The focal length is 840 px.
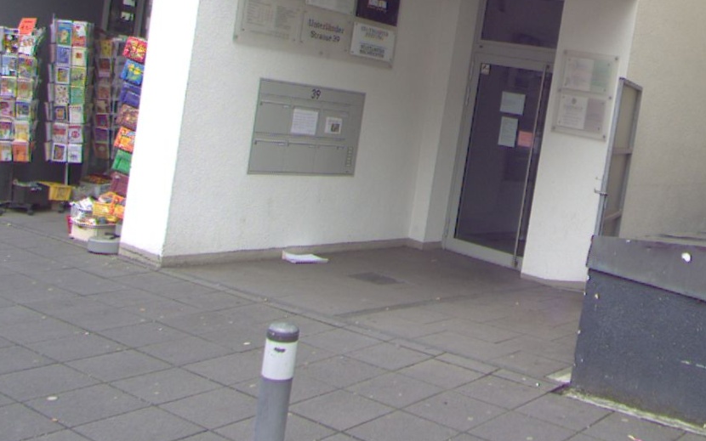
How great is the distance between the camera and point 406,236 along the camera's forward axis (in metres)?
9.37

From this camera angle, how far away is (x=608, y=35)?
25.3 ft

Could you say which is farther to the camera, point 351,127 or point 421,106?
point 421,106

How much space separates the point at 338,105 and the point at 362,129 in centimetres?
48

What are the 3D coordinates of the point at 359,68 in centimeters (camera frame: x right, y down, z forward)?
(7, -144, 833)

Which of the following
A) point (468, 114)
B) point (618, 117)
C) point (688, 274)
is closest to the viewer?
point (688, 274)

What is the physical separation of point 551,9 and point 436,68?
1.96 meters

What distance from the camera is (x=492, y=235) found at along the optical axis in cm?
1073

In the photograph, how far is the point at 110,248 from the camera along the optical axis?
7558 millimetres

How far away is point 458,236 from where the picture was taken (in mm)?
9641

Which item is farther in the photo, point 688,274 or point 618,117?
point 618,117

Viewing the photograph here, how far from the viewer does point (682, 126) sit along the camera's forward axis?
883cm

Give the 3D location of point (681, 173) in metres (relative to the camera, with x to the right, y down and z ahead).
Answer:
(3.72, -0.49, 9.06)

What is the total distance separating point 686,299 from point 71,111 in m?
7.09

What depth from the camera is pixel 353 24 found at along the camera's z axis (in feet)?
26.7

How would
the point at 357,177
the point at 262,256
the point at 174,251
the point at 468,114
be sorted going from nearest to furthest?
the point at 174,251 < the point at 262,256 < the point at 357,177 < the point at 468,114

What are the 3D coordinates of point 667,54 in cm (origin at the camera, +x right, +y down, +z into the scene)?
(321, -164, 816)

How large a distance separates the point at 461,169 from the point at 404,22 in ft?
5.66

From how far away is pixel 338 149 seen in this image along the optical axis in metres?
8.29

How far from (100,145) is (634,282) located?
7.03 meters

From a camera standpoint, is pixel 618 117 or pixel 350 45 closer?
pixel 618 117

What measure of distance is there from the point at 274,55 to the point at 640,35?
11.1 feet

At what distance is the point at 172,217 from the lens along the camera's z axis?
7.18m
